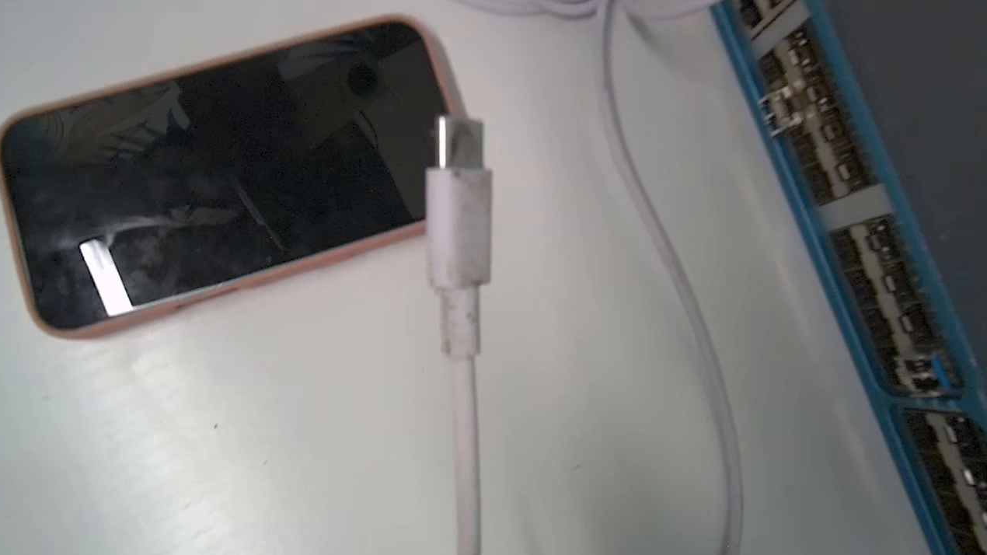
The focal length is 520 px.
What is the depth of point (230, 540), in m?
0.17
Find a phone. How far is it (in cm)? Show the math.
Location: (194, 183)
Edge pixels: (12, 236), (436, 120)
Size in the image = sqrt((436 - 12)^2 + (236 - 120)^2) = 440 px
True size ≈ 14.3 cm
Distance from the camera = focal length * true size / size in the image = 520 * 14.3 / 440 = 16.9 cm
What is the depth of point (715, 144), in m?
0.21
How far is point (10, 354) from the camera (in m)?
0.17
